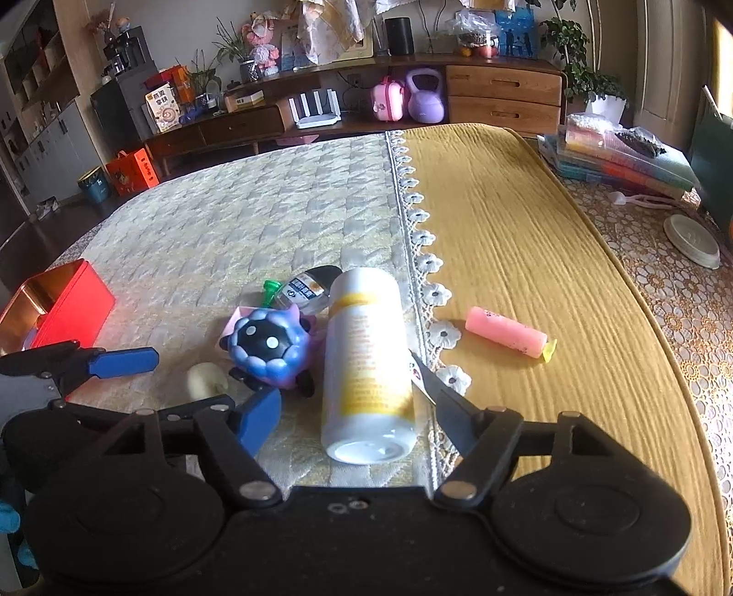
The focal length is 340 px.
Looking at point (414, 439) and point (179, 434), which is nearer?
point (179, 434)

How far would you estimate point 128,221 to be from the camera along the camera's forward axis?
17.42 inches

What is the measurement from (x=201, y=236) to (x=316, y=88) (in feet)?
5.17

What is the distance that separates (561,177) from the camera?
1.116ft

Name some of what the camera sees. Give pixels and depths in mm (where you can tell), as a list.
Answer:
- red tin (60, 305)
- white-and-yellow bottle (367, 362): 160 mm
- purple kettlebell (425, 96): 1269 mm
- long wooden sideboard (458, 99): 1212 mm
- floor (28, 239)

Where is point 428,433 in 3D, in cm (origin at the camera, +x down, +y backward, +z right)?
(6.5, -17.5, 3.7)

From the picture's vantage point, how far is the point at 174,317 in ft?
0.90

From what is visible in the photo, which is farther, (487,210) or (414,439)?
(487,210)

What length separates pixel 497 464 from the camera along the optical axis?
0.06m

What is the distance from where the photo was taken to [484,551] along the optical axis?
4.1 centimetres

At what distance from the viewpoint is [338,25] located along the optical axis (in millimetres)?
1235

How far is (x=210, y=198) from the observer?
0.43 meters

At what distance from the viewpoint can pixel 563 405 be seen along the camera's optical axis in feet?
0.55

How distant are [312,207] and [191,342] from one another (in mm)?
191

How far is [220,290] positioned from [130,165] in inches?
92.64

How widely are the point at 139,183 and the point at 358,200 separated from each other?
7.737 ft

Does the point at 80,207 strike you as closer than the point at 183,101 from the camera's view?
No

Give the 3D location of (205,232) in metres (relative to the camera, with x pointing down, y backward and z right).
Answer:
(-0.094, -0.364, -0.182)
